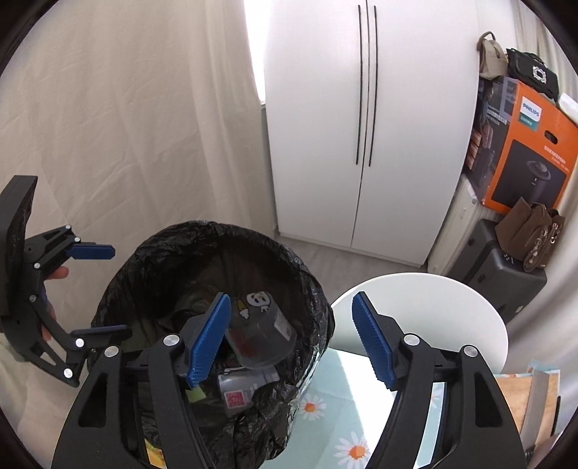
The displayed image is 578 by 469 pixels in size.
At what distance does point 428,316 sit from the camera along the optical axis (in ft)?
1.014

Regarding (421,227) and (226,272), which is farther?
(421,227)

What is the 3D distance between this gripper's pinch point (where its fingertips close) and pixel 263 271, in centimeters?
15.8

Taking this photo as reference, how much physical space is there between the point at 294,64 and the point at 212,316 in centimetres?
107.3

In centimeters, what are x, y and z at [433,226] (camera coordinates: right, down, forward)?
(79.8, -7.6, 103.8)

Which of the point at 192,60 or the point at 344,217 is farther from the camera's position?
the point at 344,217

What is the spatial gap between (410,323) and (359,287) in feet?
0.385

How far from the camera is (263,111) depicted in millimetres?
1005

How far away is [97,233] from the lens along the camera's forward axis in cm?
40.8

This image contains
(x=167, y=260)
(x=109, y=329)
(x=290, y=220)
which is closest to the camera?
(x=109, y=329)

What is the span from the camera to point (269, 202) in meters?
1.364

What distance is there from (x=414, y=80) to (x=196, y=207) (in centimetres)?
101.5

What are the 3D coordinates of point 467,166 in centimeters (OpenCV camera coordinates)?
(85.7, -34.9, 76.0)

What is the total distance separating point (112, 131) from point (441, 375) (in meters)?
0.669

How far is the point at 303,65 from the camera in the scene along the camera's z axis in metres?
0.766

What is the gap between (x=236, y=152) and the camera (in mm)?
885

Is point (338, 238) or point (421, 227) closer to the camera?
point (421, 227)

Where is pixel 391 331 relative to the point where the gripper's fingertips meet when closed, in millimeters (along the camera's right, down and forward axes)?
(42, 2, -49)

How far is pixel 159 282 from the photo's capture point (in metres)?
0.264

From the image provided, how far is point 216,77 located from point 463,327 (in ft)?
3.238

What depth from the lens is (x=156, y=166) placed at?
544mm

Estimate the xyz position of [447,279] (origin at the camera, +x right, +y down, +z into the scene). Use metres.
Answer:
(0.268, 0.067, 0.300)

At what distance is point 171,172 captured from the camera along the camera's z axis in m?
0.602

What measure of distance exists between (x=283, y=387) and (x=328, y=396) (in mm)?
197

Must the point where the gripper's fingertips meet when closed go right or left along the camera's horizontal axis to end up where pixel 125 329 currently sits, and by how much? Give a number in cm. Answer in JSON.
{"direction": "left", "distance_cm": 12.9}

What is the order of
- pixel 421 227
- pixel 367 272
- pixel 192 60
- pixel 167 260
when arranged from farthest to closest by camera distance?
pixel 367 272 → pixel 421 227 → pixel 192 60 → pixel 167 260

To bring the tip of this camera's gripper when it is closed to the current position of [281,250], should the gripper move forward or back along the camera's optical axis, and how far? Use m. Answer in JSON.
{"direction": "forward", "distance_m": 0.097}
